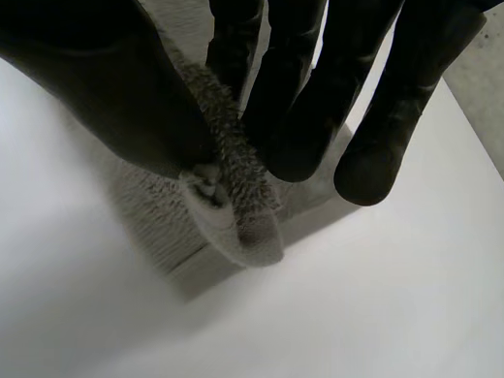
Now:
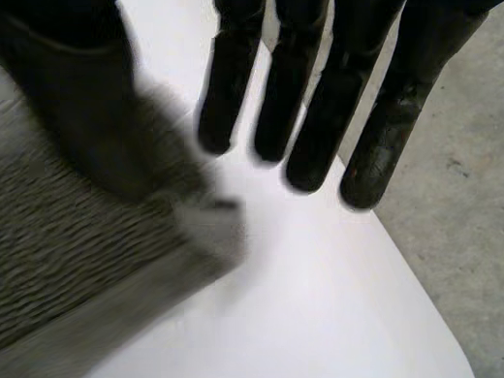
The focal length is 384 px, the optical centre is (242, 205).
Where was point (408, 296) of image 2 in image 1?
out of view
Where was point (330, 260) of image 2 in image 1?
[457, 207]
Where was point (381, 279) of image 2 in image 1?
[499, 229]
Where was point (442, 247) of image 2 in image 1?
out of view
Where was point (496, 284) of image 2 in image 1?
out of view
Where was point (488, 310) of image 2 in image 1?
out of view
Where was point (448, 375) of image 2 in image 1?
out of view
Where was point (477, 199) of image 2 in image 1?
out of view
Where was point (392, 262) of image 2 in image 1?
out of view
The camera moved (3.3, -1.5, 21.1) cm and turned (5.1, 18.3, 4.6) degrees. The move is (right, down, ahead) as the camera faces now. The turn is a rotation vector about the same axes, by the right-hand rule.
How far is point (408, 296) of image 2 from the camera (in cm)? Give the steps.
Match in image 1: out of view, so can't triangulate
Depth by eye ≈ 43.1 cm
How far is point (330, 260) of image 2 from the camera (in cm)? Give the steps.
Match in image 1: (457, 207)
Lens distortion: small
Corrected for the turn = (457, 207) rotated by (-5.1, -18.3, -4.6) degrees = (317, 229)
Disparity in y = 229 − 260 = -31 px
Pixels from centre = 229 − 205 = 24 px
Depth = (focal length × move down − pixels from centre × move ahead) / disparity = (384 × (-1.5) − 24 × 21.1) / (-31) = (-576 − 506.4) / (-31) = -1082.4 / (-31) = 34.9 cm
